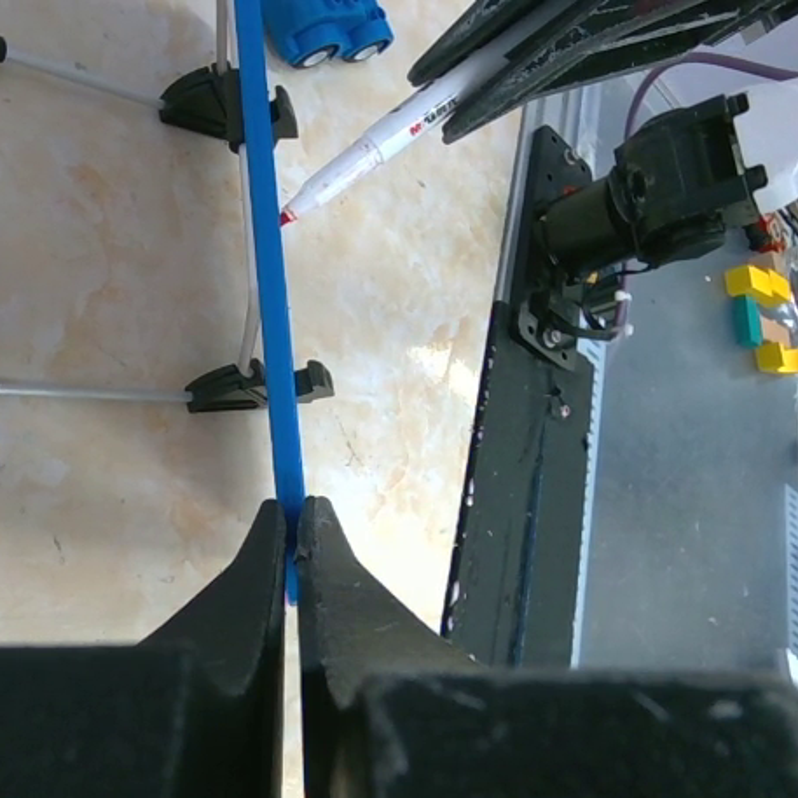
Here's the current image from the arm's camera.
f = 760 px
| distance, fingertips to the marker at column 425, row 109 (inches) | 4.6 |
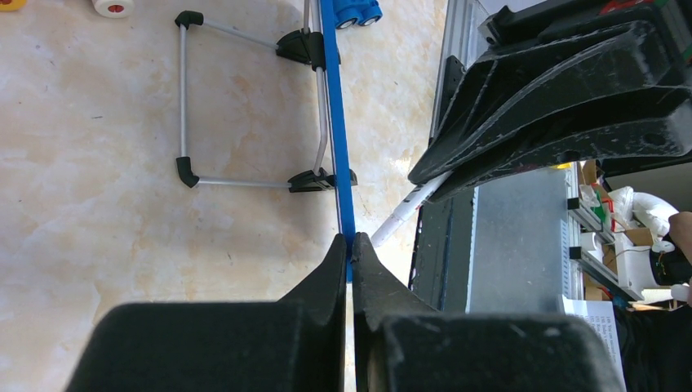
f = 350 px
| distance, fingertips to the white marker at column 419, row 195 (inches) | 2.8 |
